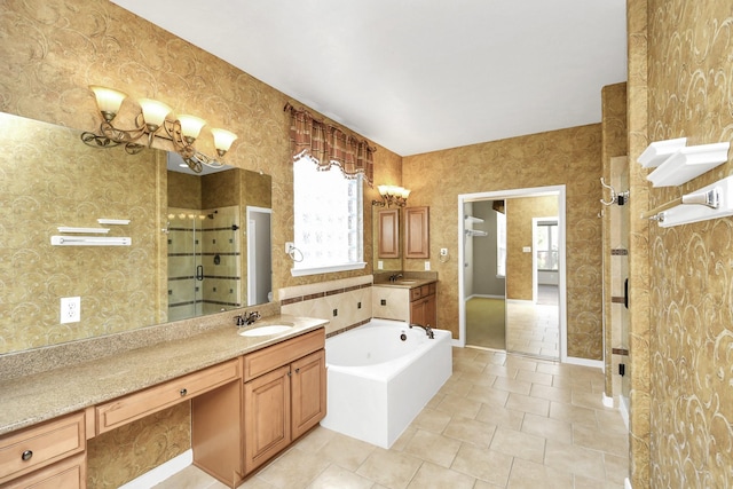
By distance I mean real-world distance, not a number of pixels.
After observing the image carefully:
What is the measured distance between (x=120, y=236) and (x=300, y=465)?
5.74 feet

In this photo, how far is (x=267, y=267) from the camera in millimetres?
2627

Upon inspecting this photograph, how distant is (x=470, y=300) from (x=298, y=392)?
3096mm

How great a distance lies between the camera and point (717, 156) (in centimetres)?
86

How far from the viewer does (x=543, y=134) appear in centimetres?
386

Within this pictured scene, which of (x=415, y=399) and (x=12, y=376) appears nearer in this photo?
(x=12, y=376)

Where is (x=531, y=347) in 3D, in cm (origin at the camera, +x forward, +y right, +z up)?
(419, 217, -135)

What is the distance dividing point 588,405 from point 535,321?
2.51 meters

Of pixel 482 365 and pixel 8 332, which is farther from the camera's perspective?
pixel 482 365

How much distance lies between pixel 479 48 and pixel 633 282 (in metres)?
1.78

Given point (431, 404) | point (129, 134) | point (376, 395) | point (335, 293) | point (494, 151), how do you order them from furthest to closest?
point (494, 151), point (335, 293), point (431, 404), point (376, 395), point (129, 134)

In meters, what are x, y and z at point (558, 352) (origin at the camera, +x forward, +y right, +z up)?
(3.96, 2.38, -1.34)

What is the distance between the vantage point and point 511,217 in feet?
15.8

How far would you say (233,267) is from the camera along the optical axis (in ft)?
7.75

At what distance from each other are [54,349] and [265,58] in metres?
2.14

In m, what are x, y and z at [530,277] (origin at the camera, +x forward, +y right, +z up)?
(5.71, 2.94, -0.59)

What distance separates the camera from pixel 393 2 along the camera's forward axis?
1.81 metres

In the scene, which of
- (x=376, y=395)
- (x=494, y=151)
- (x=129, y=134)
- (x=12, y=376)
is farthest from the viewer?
(x=494, y=151)

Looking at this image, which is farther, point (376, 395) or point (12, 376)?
point (376, 395)

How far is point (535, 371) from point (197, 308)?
342 centimetres

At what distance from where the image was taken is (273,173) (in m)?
2.69

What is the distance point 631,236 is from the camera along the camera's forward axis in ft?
5.59

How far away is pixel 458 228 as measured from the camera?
4352 millimetres
